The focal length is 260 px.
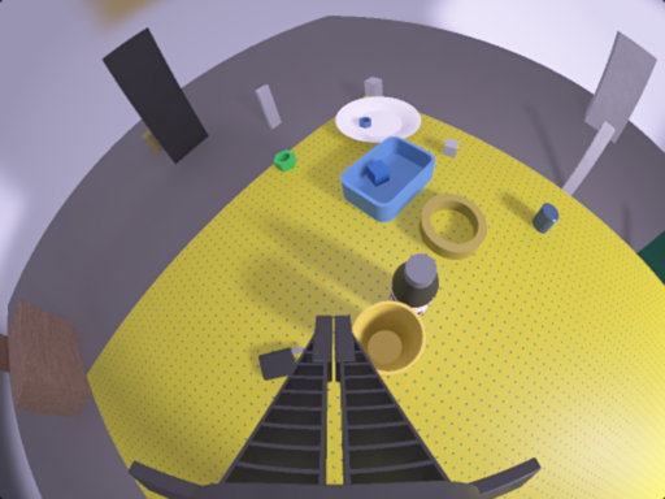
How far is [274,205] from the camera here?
17.38 inches

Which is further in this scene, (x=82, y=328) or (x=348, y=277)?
(x=82, y=328)

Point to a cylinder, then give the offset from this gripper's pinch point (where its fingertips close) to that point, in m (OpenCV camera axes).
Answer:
(546, 218), offset (0.338, -0.094, 0.157)

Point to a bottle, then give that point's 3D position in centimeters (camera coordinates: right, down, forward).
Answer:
[414,282], at (7.4, 3.0, 22.2)

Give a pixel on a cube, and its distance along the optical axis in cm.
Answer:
(378, 173), 39.9 cm

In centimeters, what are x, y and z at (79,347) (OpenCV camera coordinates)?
(-208.6, 81.0, 127.7)

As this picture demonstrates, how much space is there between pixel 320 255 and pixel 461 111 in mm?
2124

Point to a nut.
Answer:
(285, 165)

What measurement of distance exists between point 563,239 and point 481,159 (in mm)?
220

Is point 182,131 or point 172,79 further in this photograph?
point 182,131

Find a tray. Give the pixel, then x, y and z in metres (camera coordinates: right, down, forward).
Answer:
(401, 172), at (0.123, -0.137, 0.430)

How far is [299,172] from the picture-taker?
472 millimetres

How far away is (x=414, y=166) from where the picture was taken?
432 millimetres

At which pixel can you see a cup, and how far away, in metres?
(391, 335), 0.308 metres

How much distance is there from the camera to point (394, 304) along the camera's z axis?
0.238 meters

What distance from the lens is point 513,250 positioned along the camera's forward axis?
0.333 metres

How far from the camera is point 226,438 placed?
27.0 centimetres

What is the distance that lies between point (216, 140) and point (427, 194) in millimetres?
2236

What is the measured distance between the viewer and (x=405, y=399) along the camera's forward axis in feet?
0.888

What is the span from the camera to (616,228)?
105.8 centimetres

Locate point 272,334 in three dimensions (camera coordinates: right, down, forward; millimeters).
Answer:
(-83, 117, 336)

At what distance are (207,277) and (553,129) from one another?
279.5cm

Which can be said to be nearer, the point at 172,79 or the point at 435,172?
the point at 435,172
